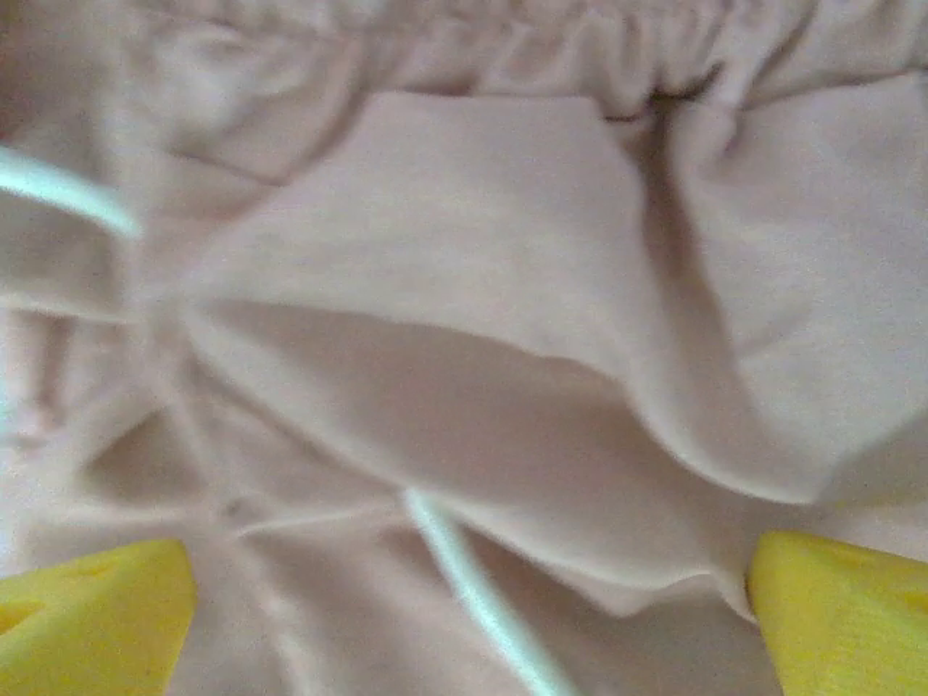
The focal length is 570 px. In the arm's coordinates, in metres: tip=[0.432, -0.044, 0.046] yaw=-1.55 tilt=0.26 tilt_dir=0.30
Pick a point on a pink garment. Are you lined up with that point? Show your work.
Pink garment: at (653, 300)
Where the gripper would land: (472, 563)
Error right in the image: about 0.023 m
Error up in the image: about 0.046 m
Image right, in the arm's axes = (cos(yaw), sin(yaw)) = (cos(-1.55), sin(-1.55)) = (0.021, -1.000)
Image up, in the arm's axes = (-sin(yaw), cos(yaw)) = (1.000, 0.021)
Move = error right * image right + error up * image up = 0.023 * (0.021, -1.000) + 0.046 * (1.000, 0.021) = (0.046, -0.022) m
Target = tip + move = (0.432, -0.044) + (0.046, -0.022) = (0.478, -0.066) m
Distance to move = sqrt(0.046^2 + (-0.022)^2) = 0.051 m
Lined up (within 0.02 m)? 0.051 >= 0.02, so no
